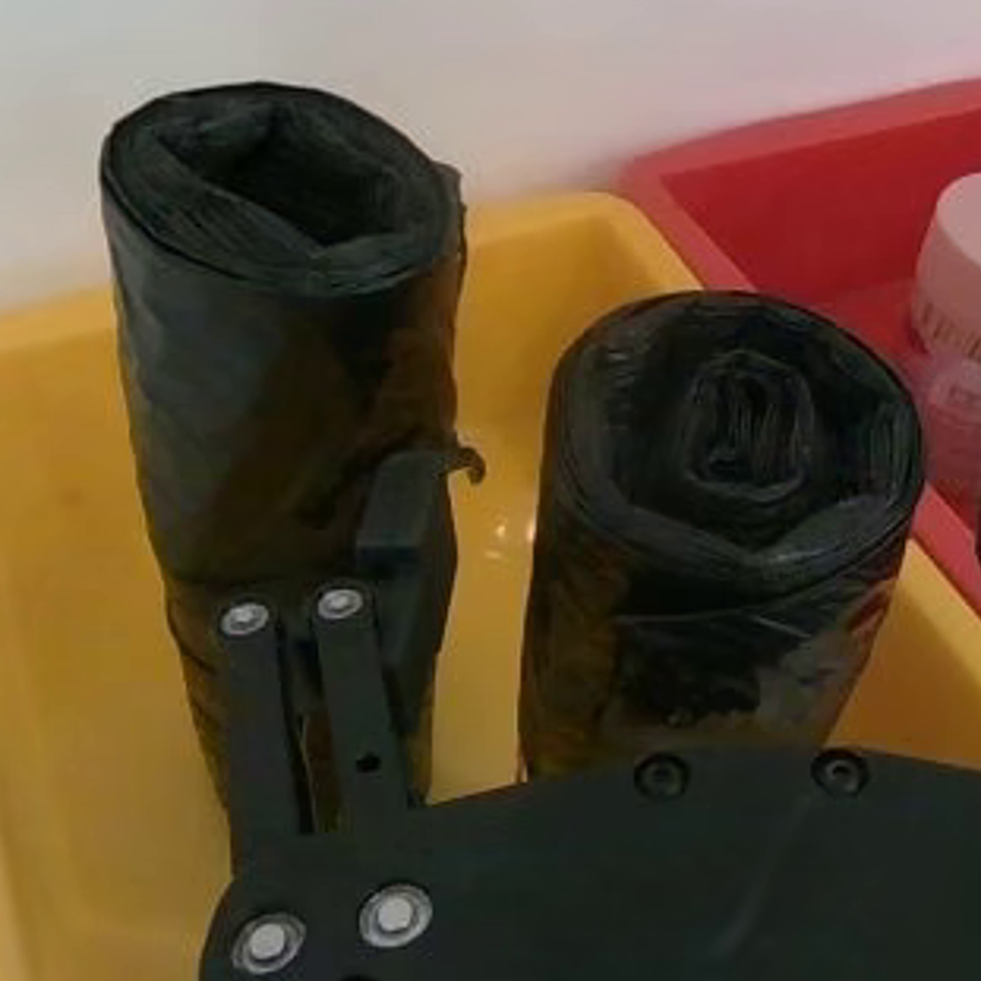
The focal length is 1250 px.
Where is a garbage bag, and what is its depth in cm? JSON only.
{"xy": [730, 487], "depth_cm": 13.7}
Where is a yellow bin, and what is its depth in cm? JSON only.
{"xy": [64, 780], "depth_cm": 27.8}
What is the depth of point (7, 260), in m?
0.285
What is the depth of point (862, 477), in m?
0.140
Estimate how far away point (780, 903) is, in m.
0.102
